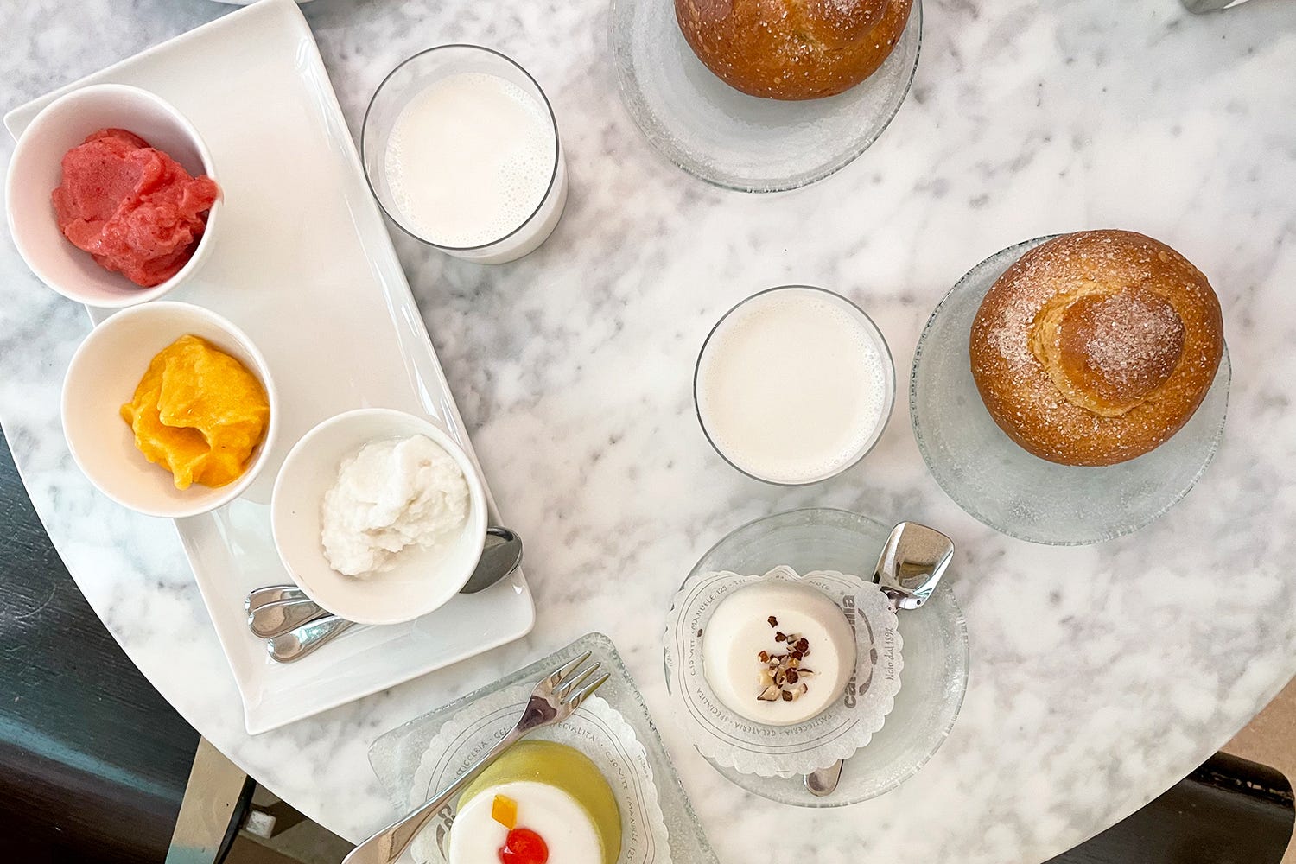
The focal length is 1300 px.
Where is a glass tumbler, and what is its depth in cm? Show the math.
Position in the image: (409, 91)
Endpoints: (399, 65), (531, 249)
Size in the image = √((531 − 399)² + (249 − 65)²) = 226 px
Physical size ≈ 9.8 cm
Distance = focal length × physical size ÷ size in the image = 1300 × 9.8 ÷ 226 = 56.4 cm
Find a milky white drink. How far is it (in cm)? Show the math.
Position in the image: (795, 386)
Endpoints: (722, 451), (867, 321)
Size in the image = √((867 − 722)² + (451 − 321)²) = 195 px
Physical size ≈ 8.5 cm
Distance = focal length × physical size ÷ size in the image = 1300 × 8.5 ÷ 195 = 56.7 cm
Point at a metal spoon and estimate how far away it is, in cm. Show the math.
Position in the image: (904, 589)
Endpoints: (818, 797), (927, 527)
Size in the image = √((927 − 818)² + (797 − 527)²) = 291 px
Physical size ≈ 12.8 cm
Distance = focal length × physical size ÷ size in the image = 1300 × 12.8 ÷ 291 = 57.2 cm
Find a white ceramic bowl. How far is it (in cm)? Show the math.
Position in the image: (117, 386)
Endpoints: (142, 511), (153, 303)
Size in the image = √((153 − 142)² + (511 − 303)²) = 208 px
Physical size ≈ 8.6 cm
Distance = focal length × physical size ÷ size in the image = 1300 × 8.6 ÷ 208 = 53.8 cm
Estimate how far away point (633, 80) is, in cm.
58.1
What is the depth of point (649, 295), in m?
0.592
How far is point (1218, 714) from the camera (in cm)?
57.4
